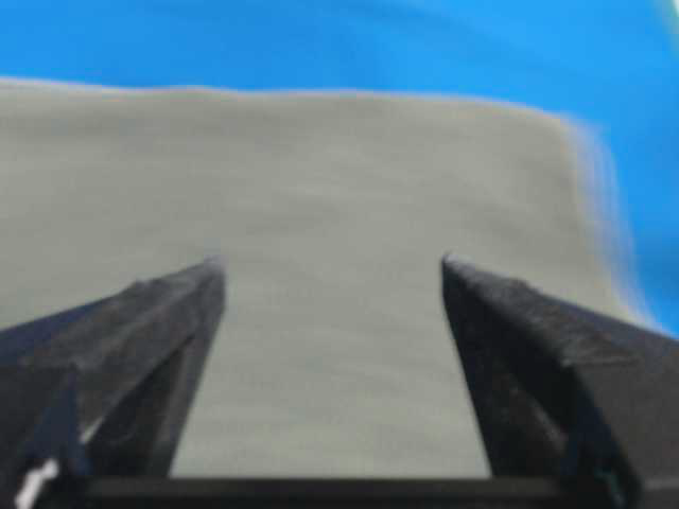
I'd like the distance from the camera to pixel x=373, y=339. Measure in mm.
approximately 352 mm
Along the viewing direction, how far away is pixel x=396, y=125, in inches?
approximately 16 in
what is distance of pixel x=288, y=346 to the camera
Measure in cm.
approximately 35 cm
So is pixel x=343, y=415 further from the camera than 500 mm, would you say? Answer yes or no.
no
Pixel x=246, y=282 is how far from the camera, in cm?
approximately 36 cm
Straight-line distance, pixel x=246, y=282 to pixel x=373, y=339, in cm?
approximately 7 cm
